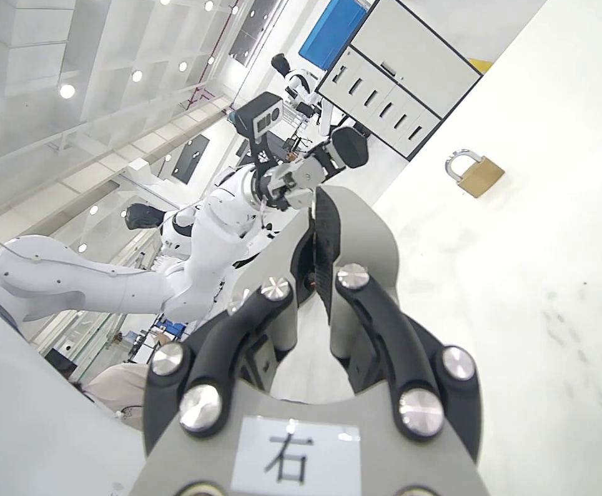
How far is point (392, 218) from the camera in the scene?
0.53 metres

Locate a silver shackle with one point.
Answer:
[448,165]

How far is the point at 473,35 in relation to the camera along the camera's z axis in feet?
7.60

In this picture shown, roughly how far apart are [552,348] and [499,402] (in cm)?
5.5

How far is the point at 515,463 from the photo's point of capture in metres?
0.20

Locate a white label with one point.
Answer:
(297, 457)

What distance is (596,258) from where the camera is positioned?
207 mm

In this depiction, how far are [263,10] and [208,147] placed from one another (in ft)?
10.01

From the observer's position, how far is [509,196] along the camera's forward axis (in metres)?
0.31

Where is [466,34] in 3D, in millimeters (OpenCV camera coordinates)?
(1553, -1978, 2471)

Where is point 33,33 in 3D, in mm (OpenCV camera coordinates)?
(-3146, -2468, 2924)

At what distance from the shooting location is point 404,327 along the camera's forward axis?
7.9cm

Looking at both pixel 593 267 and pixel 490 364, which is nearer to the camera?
pixel 593 267

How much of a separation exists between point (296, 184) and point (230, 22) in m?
7.08

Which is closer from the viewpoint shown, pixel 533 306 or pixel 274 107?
pixel 533 306

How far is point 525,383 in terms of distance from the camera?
0.714ft

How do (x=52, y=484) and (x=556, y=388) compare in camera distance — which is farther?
(x=52, y=484)

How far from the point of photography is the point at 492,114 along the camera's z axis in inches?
15.46

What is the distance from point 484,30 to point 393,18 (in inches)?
48.77
